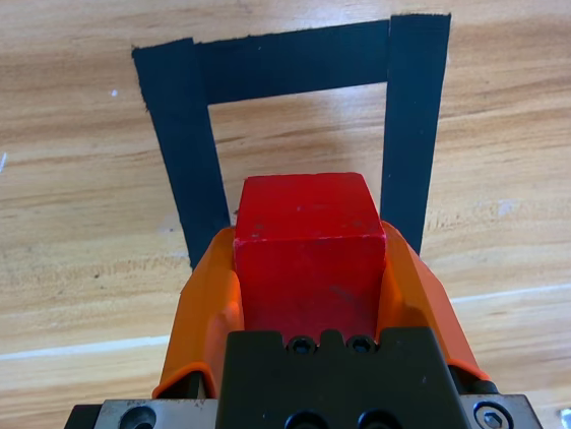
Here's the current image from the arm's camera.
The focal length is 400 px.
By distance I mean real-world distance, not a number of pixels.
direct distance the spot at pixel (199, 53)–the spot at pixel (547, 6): 0.114 m.
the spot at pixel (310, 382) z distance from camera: 0.070 m.
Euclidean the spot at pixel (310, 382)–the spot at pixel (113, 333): 0.152 m.
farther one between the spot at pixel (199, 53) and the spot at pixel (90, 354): The spot at pixel (90, 354).
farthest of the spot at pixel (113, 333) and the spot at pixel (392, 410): The spot at pixel (113, 333).
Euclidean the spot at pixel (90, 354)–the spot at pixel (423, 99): 0.192 m.
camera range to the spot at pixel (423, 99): 0.143 m.
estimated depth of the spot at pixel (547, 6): 0.130 m.
